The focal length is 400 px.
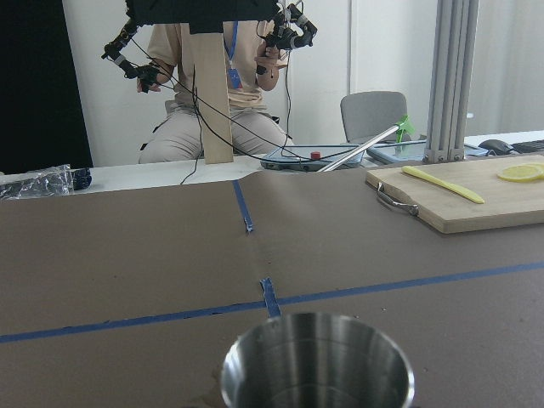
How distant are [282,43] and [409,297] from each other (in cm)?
116.8

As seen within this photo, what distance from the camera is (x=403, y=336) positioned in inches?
11.32

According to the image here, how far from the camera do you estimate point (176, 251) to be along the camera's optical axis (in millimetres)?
442

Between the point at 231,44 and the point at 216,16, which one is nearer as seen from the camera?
the point at 216,16

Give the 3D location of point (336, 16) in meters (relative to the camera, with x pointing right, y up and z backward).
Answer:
(0.401, 1.194, -2.486)

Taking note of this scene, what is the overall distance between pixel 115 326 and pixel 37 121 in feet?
7.602

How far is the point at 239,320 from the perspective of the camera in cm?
31.7

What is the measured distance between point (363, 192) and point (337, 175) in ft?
0.342

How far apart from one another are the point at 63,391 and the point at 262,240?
0.833 feet

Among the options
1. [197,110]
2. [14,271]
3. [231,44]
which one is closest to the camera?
[14,271]

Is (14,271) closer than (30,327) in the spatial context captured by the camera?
No

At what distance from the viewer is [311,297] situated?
0.340 m

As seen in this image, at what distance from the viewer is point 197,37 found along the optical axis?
3.862 feet

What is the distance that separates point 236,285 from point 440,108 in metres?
0.534

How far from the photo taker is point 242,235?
47.4 centimetres

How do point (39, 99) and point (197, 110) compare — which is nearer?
point (197, 110)

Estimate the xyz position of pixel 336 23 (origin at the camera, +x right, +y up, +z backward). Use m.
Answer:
(0.403, 1.158, -2.500)

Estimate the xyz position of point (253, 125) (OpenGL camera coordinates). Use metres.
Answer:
(-0.077, 0.332, -1.620)

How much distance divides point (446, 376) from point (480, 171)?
459 mm

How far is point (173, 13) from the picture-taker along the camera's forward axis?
114.3cm

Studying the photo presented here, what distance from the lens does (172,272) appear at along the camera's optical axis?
0.398 metres

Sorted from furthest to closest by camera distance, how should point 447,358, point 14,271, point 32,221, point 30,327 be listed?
point 32,221 > point 14,271 > point 30,327 > point 447,358

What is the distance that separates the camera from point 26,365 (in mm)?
278
